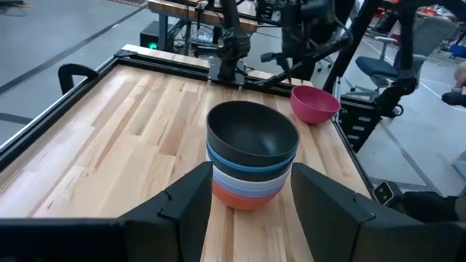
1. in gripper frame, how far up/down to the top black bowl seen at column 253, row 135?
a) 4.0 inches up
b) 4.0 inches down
b
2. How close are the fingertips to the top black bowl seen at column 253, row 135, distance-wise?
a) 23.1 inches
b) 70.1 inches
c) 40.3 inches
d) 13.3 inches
d
